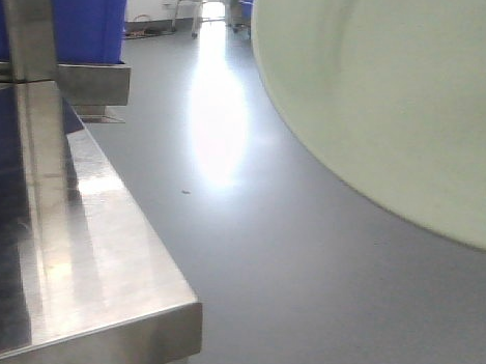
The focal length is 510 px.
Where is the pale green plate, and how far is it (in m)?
(366, 28), 0.241 m
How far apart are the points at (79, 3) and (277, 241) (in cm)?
119.3
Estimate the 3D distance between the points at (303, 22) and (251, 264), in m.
1.448
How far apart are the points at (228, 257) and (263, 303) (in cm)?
23.2
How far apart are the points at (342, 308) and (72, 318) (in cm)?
131.0
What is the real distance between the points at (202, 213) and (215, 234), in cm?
14.5
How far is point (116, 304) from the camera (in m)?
0.298
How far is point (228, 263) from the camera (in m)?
1.654
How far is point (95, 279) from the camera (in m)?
0.321
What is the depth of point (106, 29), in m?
0.864
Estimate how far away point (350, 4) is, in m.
0.252
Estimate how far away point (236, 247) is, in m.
1.754
